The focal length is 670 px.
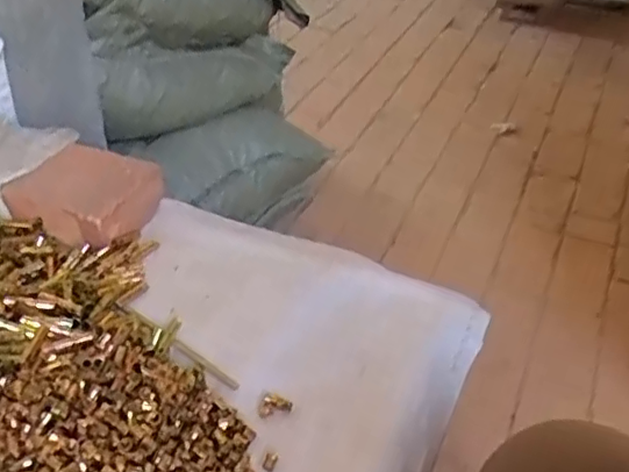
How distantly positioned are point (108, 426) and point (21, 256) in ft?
0.743

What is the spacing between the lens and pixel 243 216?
1.188 metres

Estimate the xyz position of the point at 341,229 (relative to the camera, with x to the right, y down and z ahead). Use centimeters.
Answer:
(6.1, -1.5, 155.8)

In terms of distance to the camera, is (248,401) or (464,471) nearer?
(248,401)

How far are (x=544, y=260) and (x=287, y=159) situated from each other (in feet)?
2.088

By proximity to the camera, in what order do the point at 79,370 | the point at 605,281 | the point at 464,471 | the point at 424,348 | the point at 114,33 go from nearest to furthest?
1. the point at 79,370
2. the point at 424,348
3. the point at 114,33
4. the point at 464,471
5. the point at 605,281

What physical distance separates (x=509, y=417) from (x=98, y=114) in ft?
2.733

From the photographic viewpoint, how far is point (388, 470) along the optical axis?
499mm

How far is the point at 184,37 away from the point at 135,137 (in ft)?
0.552

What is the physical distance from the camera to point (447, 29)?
1926 millimetres

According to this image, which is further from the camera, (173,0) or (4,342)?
(173,0)

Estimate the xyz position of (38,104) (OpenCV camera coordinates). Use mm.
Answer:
(-342, -164, 824)

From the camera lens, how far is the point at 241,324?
59.1 centimetres

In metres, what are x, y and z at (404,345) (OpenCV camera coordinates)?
(0.075, 0.093, 0.573)

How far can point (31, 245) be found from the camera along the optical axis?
61.1 cm

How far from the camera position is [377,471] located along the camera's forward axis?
49.6 centimetres

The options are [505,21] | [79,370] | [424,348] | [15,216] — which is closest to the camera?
[79,370]

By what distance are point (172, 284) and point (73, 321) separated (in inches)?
4.49

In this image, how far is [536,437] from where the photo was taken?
0.475m

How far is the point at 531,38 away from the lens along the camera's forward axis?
2.147m

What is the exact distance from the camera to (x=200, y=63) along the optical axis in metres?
1.052

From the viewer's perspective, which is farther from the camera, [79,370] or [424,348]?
[424,348]

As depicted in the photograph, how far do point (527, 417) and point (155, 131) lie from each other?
792 mm
